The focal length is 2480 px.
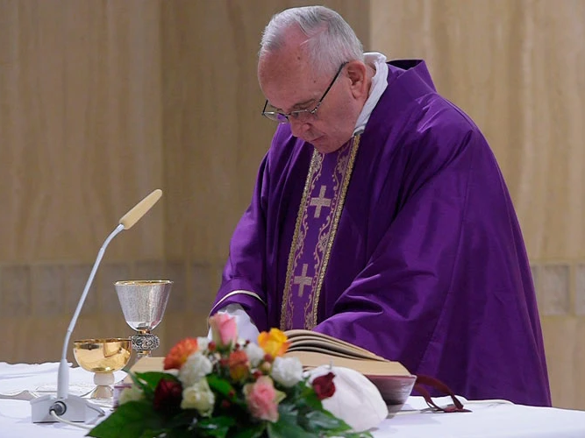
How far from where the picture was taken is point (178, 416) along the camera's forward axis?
3.81m

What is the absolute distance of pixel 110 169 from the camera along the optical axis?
1427 cm

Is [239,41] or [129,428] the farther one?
[239,41]

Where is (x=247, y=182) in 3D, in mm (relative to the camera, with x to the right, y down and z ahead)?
(-253, -206, 14050)

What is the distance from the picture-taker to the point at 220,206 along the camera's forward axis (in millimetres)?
14426

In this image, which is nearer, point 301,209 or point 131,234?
point 301,209

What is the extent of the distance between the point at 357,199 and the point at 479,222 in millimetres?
622

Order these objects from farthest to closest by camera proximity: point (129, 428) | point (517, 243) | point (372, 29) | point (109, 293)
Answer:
point (109, 293) > point (372, 29) > point (517, 243) > point (129, 428)

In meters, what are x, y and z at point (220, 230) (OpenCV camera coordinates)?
(-0.42, 0.07, 14.38)

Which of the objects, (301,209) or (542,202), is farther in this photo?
(542,202)

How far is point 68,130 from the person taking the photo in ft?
45.9

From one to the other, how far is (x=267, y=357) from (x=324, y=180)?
4294mm

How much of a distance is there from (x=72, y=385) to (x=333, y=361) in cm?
183

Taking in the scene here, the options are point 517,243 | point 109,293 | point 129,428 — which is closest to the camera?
point 129,428

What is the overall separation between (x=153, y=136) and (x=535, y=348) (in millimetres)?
7466

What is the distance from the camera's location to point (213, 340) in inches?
156

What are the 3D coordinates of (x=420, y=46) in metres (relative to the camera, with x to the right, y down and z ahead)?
(0.63, -0.85, 12.28)

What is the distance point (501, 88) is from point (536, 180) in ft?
1.64

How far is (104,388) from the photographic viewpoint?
6008mm

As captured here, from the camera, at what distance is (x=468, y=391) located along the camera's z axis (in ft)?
23.7

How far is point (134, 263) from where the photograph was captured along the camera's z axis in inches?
571

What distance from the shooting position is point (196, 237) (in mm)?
14600

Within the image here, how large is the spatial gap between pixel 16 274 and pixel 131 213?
26.5ft
